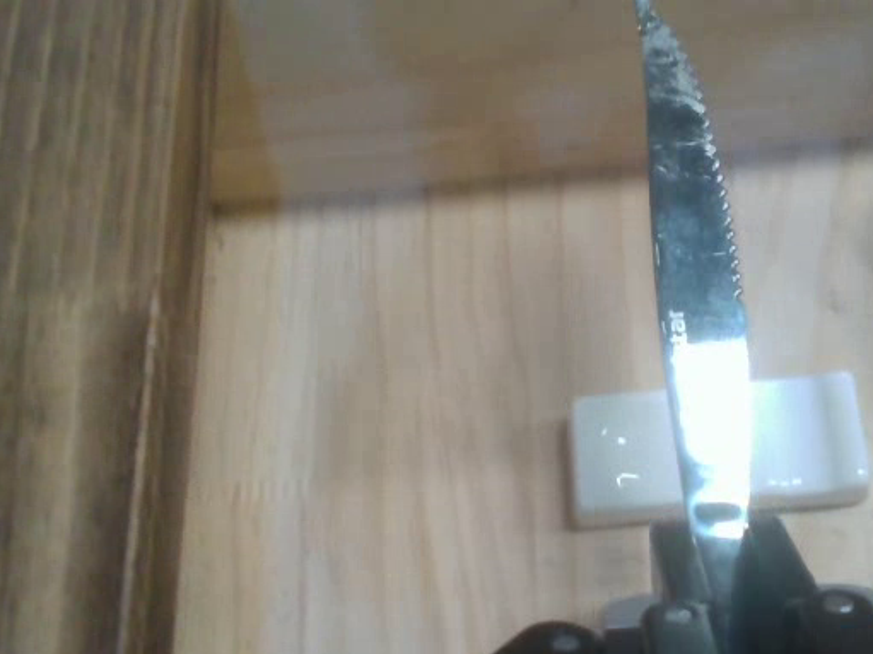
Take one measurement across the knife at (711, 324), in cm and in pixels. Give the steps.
Actual span: about 1.4 cm
Edge pixels: (661, 330), (744, 321)
Span in the image = sqrt((744 - 661)^2 + (330 - 321)^2) = 83 px
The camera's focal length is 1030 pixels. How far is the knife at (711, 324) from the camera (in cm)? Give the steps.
Depth = focal length * actual span / span in the image = 1030 * 1.4 / 83 = 17.4 cm
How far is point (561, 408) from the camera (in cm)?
28.8
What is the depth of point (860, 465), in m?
0.257
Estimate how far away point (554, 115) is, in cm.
28.6
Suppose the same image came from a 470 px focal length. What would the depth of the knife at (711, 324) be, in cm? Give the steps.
Depth = focal length * actual span / span in the image = 470 * 1.4 / 83 = 7.9 cm
